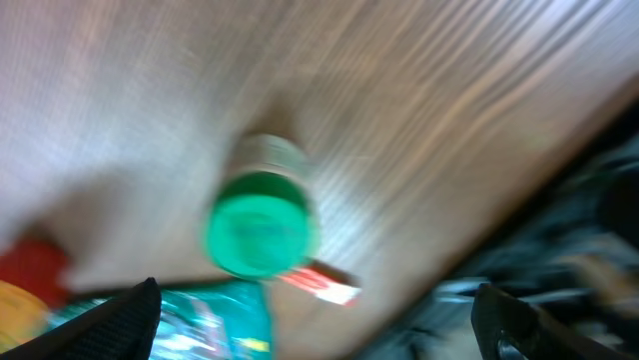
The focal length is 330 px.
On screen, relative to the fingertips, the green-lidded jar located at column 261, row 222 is higher.
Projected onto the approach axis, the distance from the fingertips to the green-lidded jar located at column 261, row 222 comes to 67 mm.
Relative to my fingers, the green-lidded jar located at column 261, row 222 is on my left.
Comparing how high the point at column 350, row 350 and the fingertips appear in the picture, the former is lower.
